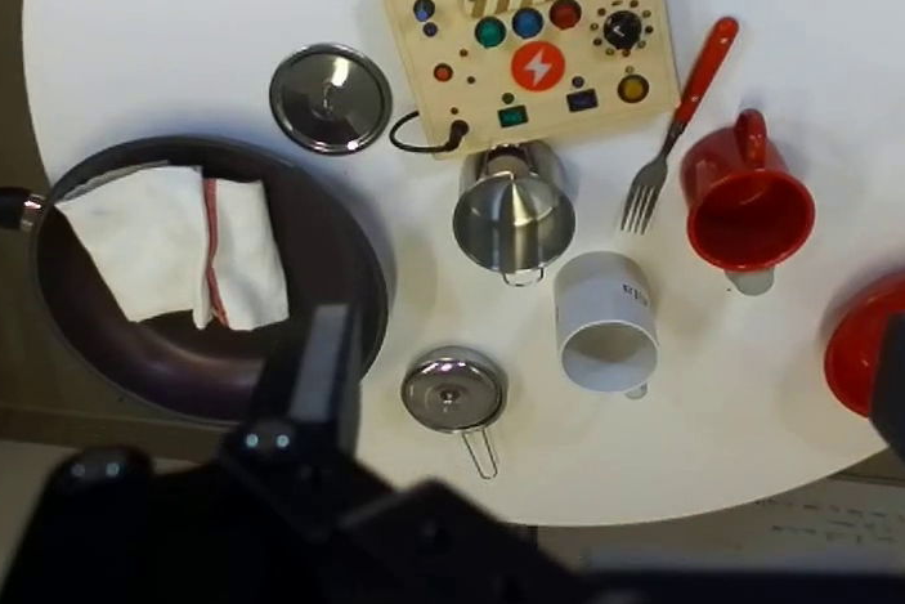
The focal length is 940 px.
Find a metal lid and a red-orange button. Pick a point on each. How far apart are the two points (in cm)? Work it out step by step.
Metal lid: at (328, 90), depth ≈ 76.0 cm
Red-orange button: at (534, 65), depth ≈ 69.3 cm
Difference across the image ≈ 15.9 cm
Depth difference = 76.0 − 69.3 = 6.7 cm
Straight-line distance = √(difference across the image² + depth difference²) = √(15.9² + 6.7²) = 17.3 cm
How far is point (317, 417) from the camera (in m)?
0.122
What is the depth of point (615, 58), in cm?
68.5
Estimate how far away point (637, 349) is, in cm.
77.8
